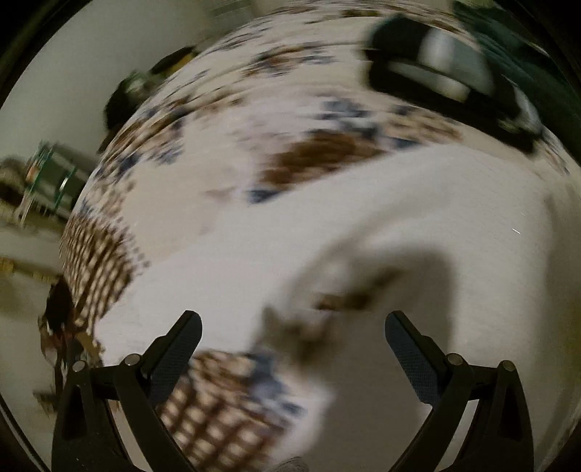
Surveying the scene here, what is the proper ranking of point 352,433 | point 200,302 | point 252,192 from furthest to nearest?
point 252,192, point 200,302, point 352,433

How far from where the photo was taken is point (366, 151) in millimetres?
229

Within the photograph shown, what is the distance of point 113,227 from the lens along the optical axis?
0.960 ft

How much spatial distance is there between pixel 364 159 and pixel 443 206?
100 mm

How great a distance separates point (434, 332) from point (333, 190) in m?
0.167

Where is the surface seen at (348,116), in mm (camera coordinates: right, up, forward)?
(76, 174, 257)

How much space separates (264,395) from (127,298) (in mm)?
215

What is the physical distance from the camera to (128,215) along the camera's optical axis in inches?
11.32

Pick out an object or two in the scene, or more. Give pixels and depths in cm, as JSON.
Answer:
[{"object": "white garment", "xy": [418, 225], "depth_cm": 18.5}]

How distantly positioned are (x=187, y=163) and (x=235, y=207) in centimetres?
13.0

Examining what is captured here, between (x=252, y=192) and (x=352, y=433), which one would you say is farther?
(x=252, y=192)

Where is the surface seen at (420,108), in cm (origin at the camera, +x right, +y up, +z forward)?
(18.1, 19.4, 23.3)

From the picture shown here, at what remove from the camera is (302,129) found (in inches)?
10.31

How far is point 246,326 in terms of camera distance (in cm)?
18.7

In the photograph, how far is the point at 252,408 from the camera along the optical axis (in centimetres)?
16.2

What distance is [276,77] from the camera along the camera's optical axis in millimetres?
330

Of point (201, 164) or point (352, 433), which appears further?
point (201, 164)

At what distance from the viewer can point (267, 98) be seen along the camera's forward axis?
305 millimetres
